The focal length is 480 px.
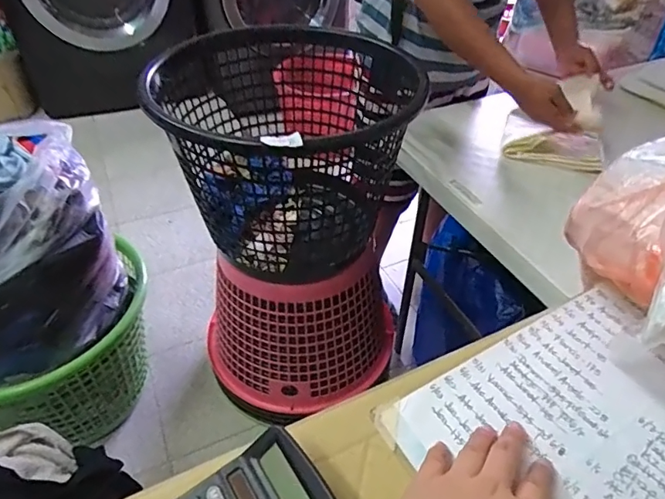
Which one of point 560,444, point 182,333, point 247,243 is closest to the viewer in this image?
point 560,444

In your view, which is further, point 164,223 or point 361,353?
point 164,223

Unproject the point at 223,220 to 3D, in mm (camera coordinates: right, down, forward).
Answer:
(-194, -52, 862)

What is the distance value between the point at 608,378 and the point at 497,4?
35.66 inches

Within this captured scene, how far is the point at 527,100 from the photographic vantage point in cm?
85.9

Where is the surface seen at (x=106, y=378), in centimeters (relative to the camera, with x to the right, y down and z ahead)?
(-45.8, 26.0, 98.1)

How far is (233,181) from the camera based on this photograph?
2.655ft

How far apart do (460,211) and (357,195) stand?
20.5 centimetres

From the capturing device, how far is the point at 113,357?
0.964m

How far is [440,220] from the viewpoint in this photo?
1251mm

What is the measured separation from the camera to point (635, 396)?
1.315 ft

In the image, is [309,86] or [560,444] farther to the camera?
[309,86]

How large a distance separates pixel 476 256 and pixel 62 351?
0.850 meters

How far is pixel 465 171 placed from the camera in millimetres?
923

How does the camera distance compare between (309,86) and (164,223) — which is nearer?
(309,86)

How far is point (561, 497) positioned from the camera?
342 millimetres

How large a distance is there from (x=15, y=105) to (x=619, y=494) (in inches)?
97.02

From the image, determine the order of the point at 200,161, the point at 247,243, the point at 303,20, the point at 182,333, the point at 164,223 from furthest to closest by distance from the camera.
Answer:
the point at 303,20 > the point at 164,223 > the point at 182,333 > the point at 247,243 > the point at 200,161

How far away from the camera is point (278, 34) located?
940mm

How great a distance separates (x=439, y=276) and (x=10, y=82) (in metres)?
1.920

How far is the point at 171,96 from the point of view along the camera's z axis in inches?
33.81

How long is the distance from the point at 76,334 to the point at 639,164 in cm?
89.0

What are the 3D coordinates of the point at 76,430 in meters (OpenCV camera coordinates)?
(-0.532, 0.376, 1.007)
